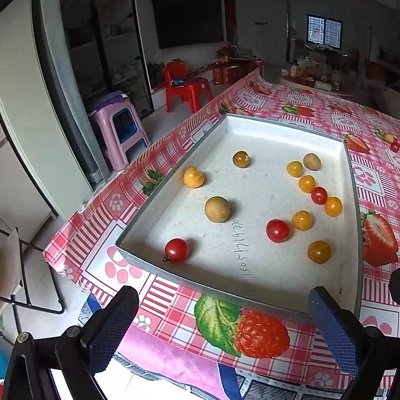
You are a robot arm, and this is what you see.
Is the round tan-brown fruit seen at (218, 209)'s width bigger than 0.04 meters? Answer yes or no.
No
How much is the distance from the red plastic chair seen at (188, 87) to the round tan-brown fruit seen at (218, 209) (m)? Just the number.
1.95
